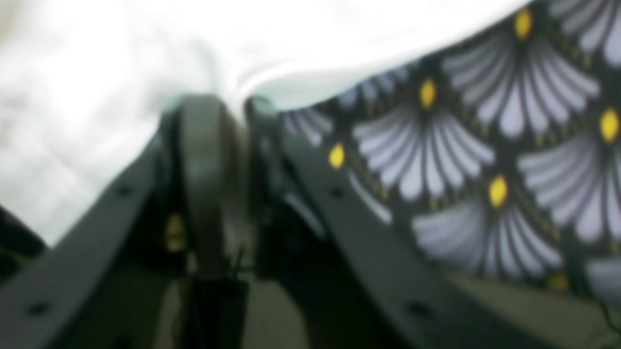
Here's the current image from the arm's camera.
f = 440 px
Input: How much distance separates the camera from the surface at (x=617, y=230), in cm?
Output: 10.5cm
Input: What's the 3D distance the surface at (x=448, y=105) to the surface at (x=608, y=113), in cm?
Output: 3.2cm
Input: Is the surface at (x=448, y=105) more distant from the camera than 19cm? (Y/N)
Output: N
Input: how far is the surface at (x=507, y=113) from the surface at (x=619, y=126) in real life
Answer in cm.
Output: 2.2cm
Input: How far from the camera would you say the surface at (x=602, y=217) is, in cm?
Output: 10.5cm
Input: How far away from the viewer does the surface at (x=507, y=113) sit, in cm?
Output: 10.5cm
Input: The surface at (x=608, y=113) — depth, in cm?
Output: 10.4cm
